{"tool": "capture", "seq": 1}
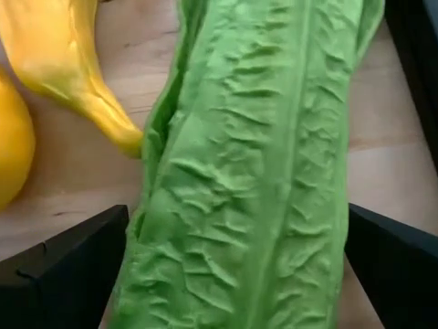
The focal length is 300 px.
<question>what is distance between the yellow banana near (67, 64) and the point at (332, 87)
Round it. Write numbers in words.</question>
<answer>nine centimetres</answer>
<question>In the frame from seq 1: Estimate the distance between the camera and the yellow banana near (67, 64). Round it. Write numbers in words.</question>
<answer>ten centimetres</answer>
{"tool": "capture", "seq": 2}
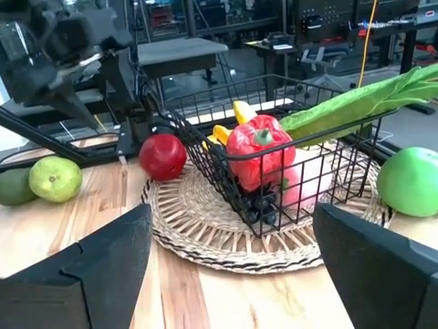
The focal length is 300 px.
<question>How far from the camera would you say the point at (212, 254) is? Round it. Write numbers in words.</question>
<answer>thirty-four centimetres</answer>
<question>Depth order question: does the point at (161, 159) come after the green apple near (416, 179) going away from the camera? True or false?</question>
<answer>true</answer>
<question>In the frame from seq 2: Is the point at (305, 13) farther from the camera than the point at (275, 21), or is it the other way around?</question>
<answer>the point at (275, 21)</answer>
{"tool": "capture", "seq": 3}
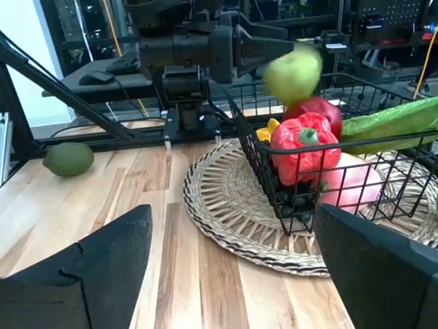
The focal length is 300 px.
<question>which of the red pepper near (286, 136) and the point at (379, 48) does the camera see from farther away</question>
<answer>the point at (379, 48)</answer>
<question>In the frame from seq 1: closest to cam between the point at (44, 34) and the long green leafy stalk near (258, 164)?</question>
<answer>the long green leafy stalk near (258, 164)</answer>
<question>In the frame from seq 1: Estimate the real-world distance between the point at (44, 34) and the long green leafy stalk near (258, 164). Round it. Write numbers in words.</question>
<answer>nine centimetres</answer>
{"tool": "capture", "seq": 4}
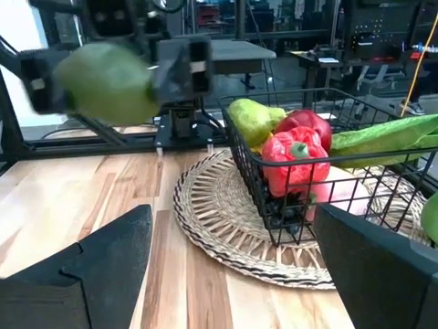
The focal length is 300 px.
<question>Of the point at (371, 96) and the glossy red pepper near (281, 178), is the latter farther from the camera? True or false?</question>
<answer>false</answer>
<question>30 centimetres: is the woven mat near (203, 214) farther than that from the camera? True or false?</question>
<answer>true</answer>
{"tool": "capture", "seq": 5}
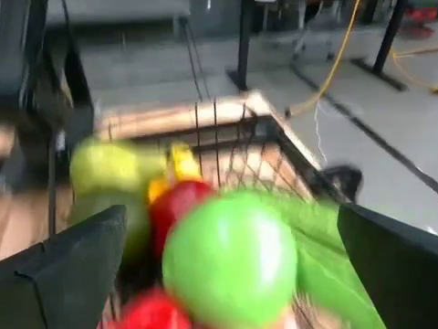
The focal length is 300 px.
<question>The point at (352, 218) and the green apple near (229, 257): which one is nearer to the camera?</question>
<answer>the point at (352, 218)</answer>
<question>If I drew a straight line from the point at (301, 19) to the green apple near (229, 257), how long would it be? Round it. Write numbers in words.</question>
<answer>three hundred forty-three centimetres</answer>
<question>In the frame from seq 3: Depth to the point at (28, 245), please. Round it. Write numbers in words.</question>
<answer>thirty-eight centimetres</answer>
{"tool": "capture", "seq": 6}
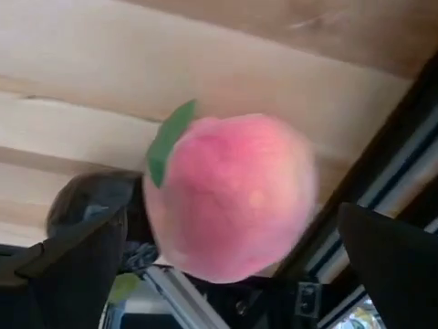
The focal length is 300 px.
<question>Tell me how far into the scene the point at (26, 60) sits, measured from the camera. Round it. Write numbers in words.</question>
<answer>thirteen centimetres</answer>
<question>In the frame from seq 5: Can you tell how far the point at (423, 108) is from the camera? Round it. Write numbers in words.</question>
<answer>two hundred thirty-four centimetres</answer>
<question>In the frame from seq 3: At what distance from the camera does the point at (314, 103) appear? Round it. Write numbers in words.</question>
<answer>thirty-nine centimetres</answer>
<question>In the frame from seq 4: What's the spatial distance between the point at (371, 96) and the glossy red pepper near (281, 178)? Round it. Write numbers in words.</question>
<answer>three hundred fifty-one centimetres</answer>
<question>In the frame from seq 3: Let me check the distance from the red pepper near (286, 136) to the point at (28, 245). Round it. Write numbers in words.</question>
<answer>thirty-six centimetres</answer>
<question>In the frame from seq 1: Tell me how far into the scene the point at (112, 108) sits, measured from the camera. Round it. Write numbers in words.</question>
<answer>ten centimetres</answer>
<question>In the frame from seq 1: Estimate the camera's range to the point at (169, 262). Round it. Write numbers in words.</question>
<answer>seven centimetres</answer>
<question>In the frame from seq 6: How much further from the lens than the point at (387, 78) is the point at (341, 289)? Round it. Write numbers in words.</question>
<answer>nine centimetres</answer>
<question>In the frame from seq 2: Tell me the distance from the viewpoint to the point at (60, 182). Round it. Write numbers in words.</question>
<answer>forty-six centimetres</answer>
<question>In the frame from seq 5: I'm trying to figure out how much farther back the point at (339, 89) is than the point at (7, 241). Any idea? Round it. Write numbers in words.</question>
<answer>two hundred twenty-three centimetres</answer>
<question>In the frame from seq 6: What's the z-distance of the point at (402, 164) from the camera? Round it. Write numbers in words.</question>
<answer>seventeen centimetres</answer>
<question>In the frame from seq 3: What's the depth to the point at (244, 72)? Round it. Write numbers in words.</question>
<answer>thirty-seven centimetres</answer>
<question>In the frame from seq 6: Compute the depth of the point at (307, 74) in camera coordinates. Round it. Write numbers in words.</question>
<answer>fifteen centimetres</answer>
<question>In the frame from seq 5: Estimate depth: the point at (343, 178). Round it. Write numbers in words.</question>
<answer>forty-one centimetres</answer>
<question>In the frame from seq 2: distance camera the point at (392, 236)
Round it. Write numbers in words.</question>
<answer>eight centimetres</answer>
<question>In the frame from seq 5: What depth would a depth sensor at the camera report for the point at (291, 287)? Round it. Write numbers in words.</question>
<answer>sixteen centimetres</answer>
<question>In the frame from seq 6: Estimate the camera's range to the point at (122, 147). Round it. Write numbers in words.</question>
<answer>seventeen centimetres</answer>
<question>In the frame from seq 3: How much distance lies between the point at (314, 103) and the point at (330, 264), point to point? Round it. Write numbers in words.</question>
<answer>thirty-three centimetres</answer>
